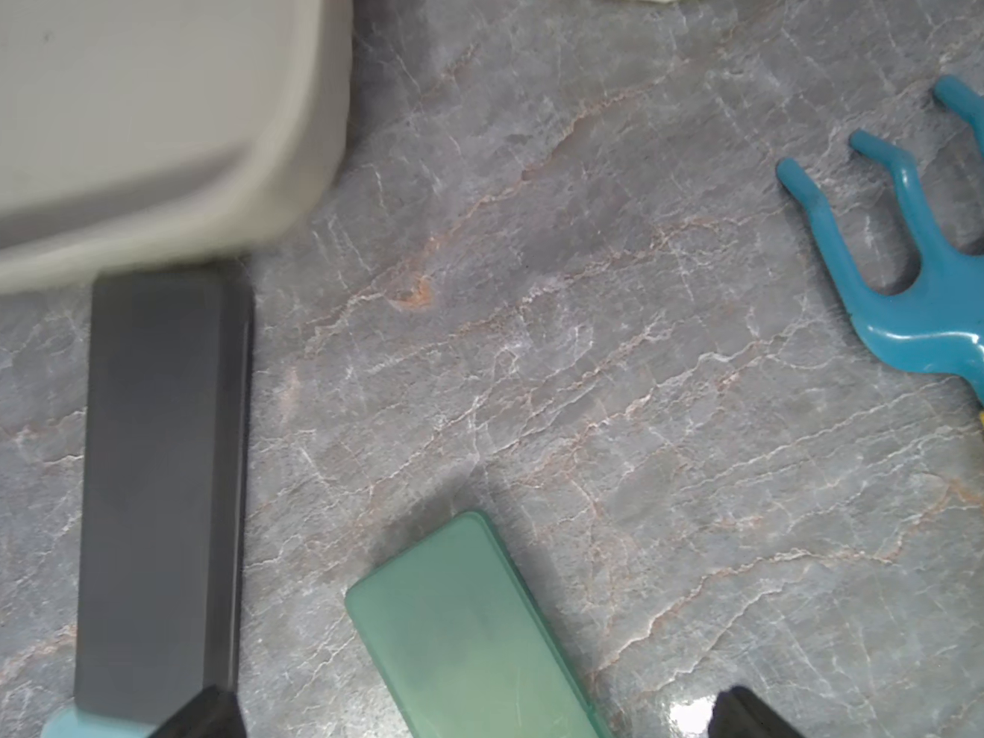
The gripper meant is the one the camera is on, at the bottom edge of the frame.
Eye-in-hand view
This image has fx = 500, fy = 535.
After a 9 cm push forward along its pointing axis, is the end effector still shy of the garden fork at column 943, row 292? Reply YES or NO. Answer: YES
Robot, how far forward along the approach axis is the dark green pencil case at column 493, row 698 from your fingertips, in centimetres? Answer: 7.4 cm
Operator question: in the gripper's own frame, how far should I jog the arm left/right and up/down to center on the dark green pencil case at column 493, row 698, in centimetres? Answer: right by 0.9 cm and down by 9.0 cm
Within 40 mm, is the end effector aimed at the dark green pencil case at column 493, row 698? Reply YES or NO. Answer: NO
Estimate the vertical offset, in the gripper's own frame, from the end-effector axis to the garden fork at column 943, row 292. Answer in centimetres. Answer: up by 4.8 cm
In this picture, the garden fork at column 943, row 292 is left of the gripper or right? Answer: right
